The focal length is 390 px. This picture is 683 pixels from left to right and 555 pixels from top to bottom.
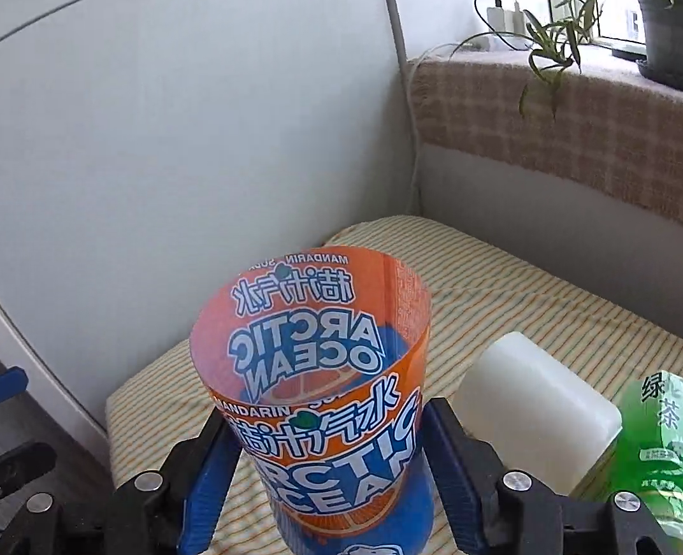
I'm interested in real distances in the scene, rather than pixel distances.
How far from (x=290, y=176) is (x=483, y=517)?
473mm

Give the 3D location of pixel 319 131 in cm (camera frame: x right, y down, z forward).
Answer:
(-2.8, -19.2, 49.1)

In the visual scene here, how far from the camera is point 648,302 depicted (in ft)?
1.180

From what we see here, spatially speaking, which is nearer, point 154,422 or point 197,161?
point 154,422

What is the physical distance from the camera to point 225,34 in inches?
14.46

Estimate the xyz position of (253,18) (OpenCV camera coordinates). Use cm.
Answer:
(-9.9, -30.2, 37.7)

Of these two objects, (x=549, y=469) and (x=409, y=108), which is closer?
(x=549, y=469)

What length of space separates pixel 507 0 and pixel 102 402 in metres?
0.906

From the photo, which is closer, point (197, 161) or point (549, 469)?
point (549, 469)

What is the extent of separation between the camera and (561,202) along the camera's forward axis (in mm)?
420

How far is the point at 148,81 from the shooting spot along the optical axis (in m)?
0.341

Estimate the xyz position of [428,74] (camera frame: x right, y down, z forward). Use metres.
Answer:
(0.121, -0.284, 0.486)

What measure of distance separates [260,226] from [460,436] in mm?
436

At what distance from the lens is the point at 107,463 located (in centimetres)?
45.6

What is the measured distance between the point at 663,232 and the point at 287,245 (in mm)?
472

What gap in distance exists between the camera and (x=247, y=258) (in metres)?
0.498

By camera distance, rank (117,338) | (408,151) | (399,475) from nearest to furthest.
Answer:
(399,475)
(117,338)
(408,151)

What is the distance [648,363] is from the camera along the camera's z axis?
25.0cm

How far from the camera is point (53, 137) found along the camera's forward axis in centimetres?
30.1

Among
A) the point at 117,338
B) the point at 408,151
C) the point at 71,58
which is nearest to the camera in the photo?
the point at 71,58

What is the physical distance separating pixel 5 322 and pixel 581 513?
0.505 metres

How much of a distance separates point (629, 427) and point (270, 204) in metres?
0.449

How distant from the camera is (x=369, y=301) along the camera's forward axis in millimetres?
97
